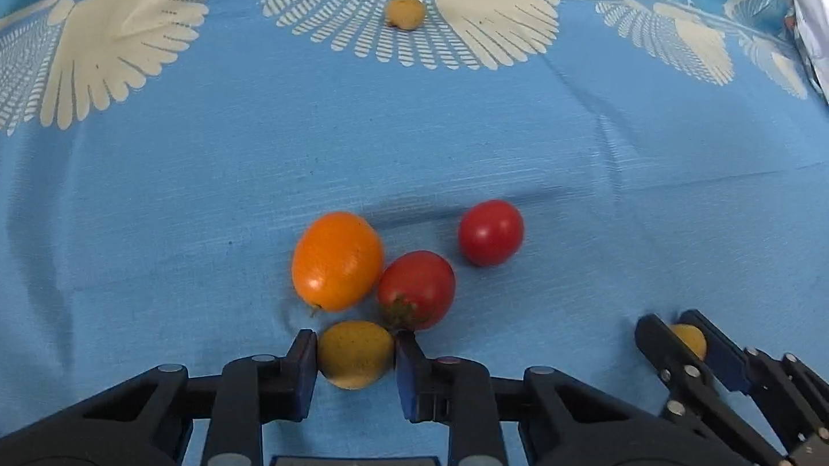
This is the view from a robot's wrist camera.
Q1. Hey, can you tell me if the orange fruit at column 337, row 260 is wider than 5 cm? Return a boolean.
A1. False

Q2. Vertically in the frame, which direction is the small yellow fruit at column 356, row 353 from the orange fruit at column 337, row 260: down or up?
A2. Down.

